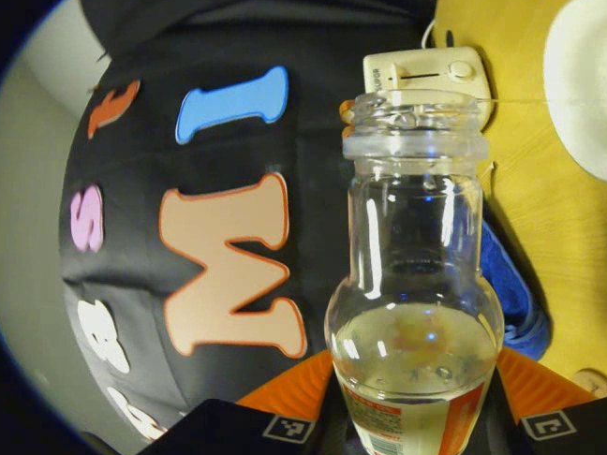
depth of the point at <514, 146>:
24.6 cm
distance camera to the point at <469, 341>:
7.4 cm
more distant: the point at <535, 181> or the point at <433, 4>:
the point at <433, 4>
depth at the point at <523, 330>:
19.6 cm
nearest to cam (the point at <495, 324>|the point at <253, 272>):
the point at <495, 324>
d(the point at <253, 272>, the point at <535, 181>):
46.9 cm
